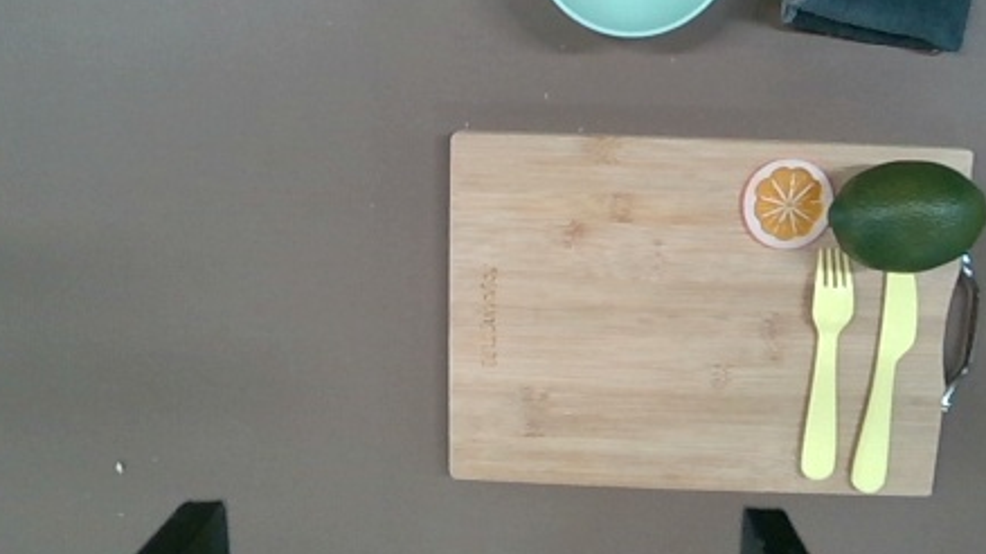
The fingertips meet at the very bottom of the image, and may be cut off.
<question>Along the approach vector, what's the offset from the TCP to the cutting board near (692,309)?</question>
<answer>15.6 inches along the approach axis.</answer>
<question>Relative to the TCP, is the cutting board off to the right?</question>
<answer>yep</answer>
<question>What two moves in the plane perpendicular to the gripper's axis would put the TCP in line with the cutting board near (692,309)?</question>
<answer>It's 4.2 inches right and 2.0 inches down in the gripper's frame.</answer>
